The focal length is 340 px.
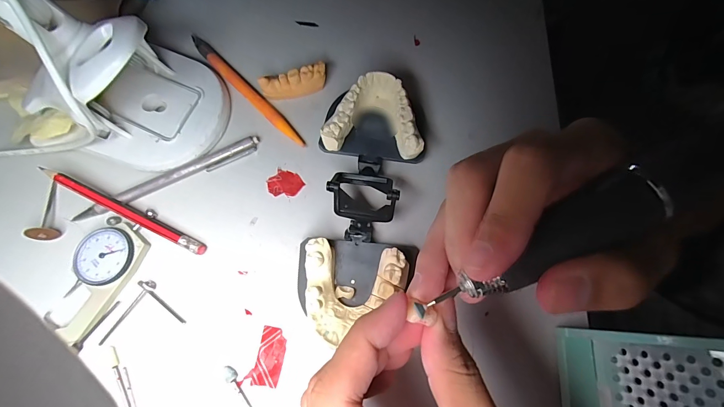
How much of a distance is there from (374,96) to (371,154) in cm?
4.4

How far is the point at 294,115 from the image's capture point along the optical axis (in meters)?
0.263

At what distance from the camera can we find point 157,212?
24.4 cm

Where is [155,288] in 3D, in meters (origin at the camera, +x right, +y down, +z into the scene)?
(-0.137, 0.056, 0.227)

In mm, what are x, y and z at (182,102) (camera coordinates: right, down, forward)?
(-133, -75, 255)

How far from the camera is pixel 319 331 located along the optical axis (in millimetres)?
186

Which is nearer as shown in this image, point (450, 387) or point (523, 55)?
point (450, 387)

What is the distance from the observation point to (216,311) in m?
0.221

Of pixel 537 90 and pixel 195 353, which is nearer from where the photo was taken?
pixel 195 353

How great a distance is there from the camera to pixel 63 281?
0.230m

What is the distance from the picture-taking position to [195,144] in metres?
0.247

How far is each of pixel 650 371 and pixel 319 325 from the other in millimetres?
172

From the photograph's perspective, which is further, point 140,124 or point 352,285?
point 140,124

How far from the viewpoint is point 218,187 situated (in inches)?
9.75

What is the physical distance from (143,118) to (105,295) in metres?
0.126

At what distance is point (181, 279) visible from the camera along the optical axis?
228 mm

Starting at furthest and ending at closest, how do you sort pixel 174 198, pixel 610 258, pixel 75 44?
pixel 174 198 → pixel 75 44 → pixel 610 258

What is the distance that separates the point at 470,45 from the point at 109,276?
31.2cm

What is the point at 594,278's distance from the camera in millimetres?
119

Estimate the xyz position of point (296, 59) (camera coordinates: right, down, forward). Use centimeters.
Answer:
(-5.4, -11.7, 28.0)

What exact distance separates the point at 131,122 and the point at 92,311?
13.1 centimetres

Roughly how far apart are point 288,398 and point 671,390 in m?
0.200

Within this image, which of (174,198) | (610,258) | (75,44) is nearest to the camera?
(610,258)
